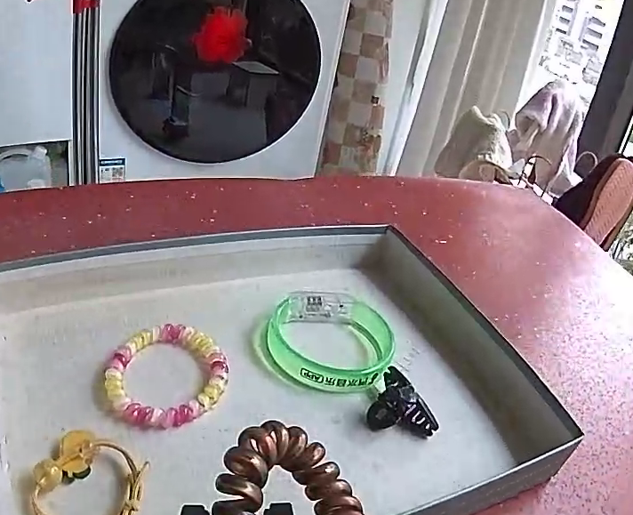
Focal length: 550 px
- range to the point at (x=364, y=72): 144.1 cm
- measured depth of the point at (x=368, y=193): 54.5 cm
- the point at (x=112, y=464) distance from lens: 22.3 cm
